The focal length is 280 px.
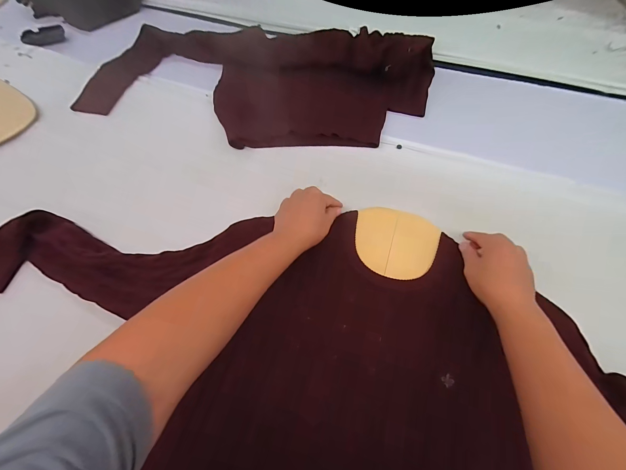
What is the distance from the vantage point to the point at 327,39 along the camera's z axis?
26.89 inches

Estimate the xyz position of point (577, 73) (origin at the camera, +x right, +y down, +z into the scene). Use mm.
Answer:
(611, -372, 635)

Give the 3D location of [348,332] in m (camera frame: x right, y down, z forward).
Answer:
(0.055, 0.147, 0.417)

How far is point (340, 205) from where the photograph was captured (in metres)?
0.484

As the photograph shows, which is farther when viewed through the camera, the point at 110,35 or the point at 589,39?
the point at 110,35

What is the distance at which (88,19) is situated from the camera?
96.7 centimetres

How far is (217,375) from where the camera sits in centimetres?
39.1

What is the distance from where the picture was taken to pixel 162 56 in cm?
73.3

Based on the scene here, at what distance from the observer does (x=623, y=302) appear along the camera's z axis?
49.6 centimetres

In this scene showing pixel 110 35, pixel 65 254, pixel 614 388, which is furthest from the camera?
pixel 110 35

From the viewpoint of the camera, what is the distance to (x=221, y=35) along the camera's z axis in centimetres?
71.8

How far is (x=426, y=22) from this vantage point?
0.723 meters

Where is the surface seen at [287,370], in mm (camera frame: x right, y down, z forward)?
(-37, 201, 409)

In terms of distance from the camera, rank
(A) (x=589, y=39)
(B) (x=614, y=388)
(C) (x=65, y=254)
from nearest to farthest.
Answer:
1. (B) (x=614, y=388)
2. (C) (x=65, y=254)
3. (A) (x=589, y=39)

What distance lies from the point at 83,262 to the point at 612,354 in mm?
953

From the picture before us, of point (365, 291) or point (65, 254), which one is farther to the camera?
point (65, 254)

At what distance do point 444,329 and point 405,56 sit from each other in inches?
22.78

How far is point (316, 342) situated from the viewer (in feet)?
1.370

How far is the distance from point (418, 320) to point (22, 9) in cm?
136.1

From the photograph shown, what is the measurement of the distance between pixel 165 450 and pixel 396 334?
1.104 feet

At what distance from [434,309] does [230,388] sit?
1.046ft

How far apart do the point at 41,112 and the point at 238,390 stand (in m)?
0.731

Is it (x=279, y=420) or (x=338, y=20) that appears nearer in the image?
(x=279, y=420)
